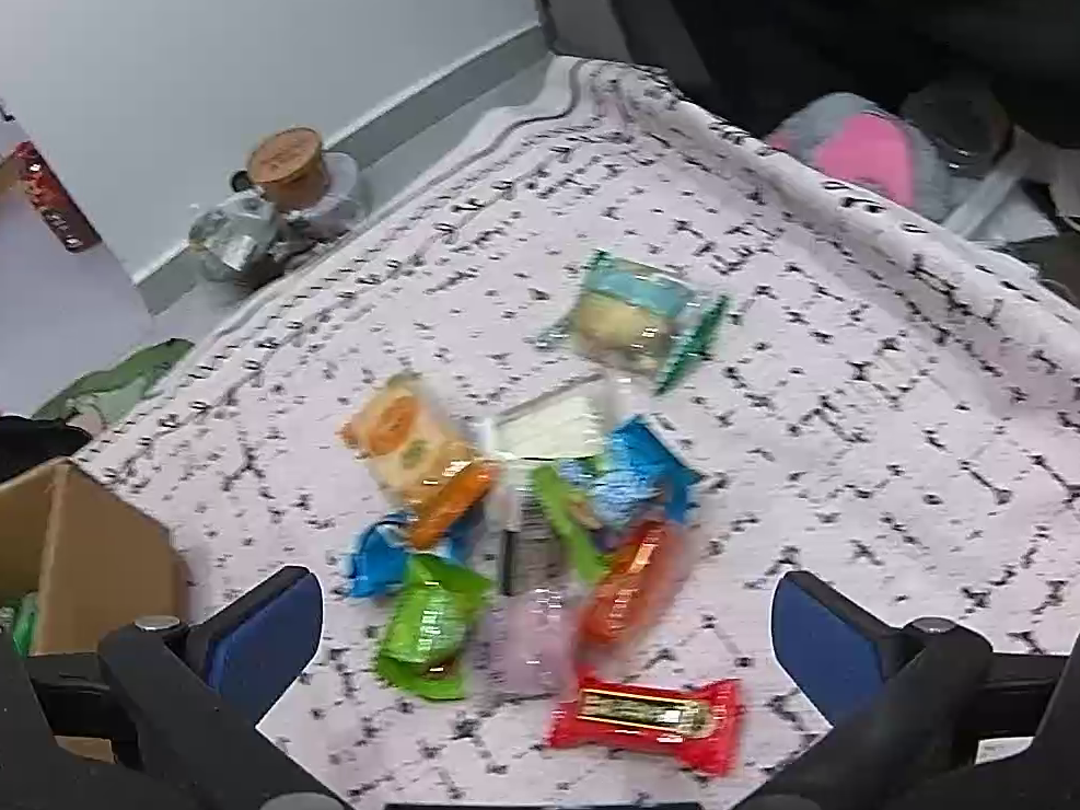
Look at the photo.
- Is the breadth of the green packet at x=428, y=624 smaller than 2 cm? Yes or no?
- no
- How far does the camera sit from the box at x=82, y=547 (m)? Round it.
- 0.31 m
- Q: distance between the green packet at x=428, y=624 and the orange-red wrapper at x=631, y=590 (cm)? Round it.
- 8 cm
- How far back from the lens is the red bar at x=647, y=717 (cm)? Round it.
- 26 cm
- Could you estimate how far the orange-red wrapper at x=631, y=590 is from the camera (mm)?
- 293 mm
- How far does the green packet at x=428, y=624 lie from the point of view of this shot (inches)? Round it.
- 12 in
